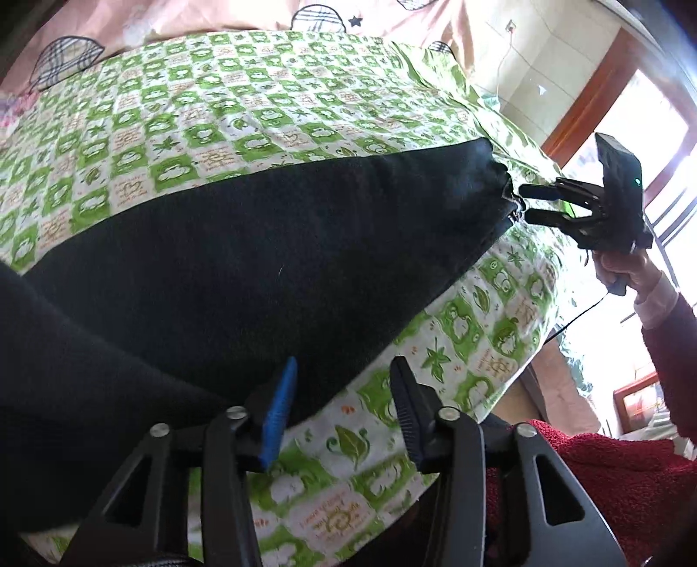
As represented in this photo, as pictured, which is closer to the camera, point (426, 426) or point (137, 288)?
point (426, 426)

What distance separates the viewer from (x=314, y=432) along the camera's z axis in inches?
4.64

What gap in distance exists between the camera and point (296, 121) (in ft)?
0.786

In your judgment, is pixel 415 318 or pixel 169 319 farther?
pixel 415 318

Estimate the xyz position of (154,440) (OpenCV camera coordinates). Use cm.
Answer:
(-5.7, 4.4, 5.7)

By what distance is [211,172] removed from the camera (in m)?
0.176

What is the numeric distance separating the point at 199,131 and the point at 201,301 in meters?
0.184

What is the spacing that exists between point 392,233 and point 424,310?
0.059 meters

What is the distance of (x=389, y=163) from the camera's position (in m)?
0.210

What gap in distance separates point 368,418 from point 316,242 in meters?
0.105

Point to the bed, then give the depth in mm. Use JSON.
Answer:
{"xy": [305, 109], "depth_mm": 263}

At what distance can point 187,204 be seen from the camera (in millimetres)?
146

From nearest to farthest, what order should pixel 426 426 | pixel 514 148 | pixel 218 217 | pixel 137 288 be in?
1. pixel 426 426
2. pixel 137 288
3. pixel 218 217
4. pixel 514 148

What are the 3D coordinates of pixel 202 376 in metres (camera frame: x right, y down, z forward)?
(-0.068, 0.041, 0.114)

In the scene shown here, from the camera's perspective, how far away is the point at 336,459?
110 millimetres

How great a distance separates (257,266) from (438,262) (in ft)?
0.411

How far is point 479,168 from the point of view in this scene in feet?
0.817

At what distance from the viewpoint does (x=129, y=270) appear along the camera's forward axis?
11.9cm
